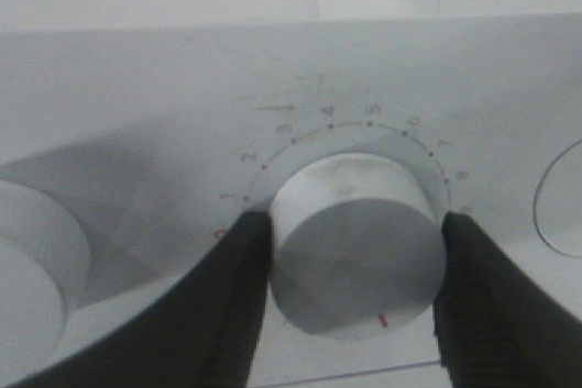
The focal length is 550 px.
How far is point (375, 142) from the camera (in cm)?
11.6
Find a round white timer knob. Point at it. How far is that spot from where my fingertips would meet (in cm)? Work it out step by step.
Where the fingertips would meet: pixel (353, 260), depth: about 12.0 cm
Round white timer knob: pixel (358, 272), depth: about 10.8 cm
Ahead = object depth - fingertip depth = 10.8 - 12.0 = -1.2 cm
Right of the fingertips: about 0.1 cm
Down from the fingertips: about -0.1 cm
Total distance = sqrt(ahead^2 + right^2 + down^2) = sqrt((-1.2)^2 + 0.1^2 + (-0.1)^2) = 1.2 cm
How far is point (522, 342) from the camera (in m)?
0.076
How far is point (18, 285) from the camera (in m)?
0.099
